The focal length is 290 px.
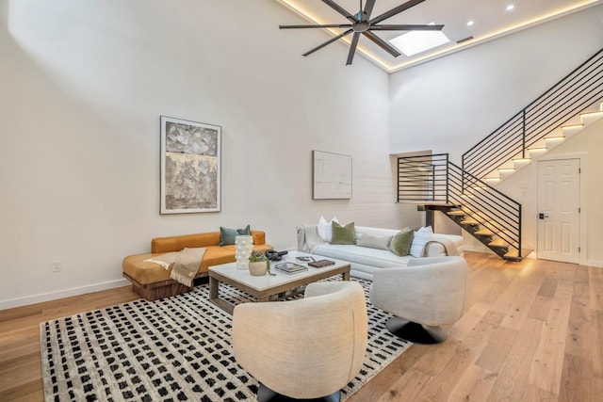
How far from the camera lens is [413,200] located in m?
9.05

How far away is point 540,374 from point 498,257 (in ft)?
14.7

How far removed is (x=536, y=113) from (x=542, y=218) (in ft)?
7.65

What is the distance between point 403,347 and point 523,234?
5.40 meters

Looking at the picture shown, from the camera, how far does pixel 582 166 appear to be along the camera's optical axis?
535 cm

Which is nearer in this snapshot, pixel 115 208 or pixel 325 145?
pixel 115 208

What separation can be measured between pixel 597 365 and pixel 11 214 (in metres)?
5.61

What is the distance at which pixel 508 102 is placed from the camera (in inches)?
263

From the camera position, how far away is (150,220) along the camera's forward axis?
13.6 feet

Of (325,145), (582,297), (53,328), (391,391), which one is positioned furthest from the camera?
(325,145)

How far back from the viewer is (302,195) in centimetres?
624

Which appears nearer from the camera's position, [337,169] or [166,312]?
[166,312]

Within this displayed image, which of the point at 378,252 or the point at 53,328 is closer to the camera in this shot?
the point at 53,328

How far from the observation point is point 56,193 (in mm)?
3434

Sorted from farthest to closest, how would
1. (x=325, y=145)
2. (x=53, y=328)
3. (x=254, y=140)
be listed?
(x=325, y=145), (x=254, y=140), (x=53, y=328)

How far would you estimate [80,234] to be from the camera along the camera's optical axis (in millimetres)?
3605

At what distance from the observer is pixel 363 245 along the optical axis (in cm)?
459

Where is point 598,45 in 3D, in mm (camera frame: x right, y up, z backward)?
(5850, 3059, -5703)

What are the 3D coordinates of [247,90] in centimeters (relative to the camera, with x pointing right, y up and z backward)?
(-98, 199, -522)

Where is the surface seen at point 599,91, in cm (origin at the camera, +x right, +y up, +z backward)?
(557, 204, -541)

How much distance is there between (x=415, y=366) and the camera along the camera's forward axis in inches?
85.0

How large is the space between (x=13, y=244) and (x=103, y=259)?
0.87 meters

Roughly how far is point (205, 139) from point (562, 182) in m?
6.65
